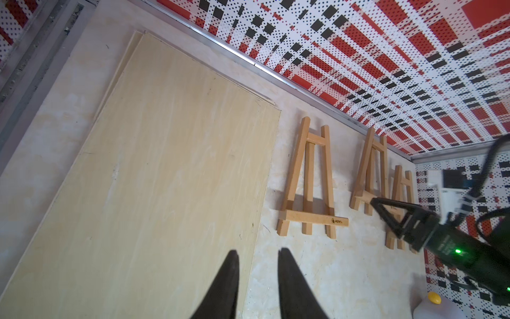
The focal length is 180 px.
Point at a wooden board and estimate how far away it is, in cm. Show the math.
Position in the image: (158, 201)
Endpoints: (68, 172), (249, 270)
Size in the image = √((249 - 68)² + (270 - 172)²) = 206 px
True size ≈ 31.3 cm
Depth = focal length · true size / size in the image = 180 · 31.3 / 206 = 27.3 cm
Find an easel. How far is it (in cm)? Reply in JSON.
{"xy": [307, 138], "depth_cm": 45.3}
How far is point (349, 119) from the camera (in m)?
0.638
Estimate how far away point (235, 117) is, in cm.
37.7
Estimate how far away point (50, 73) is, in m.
0.273
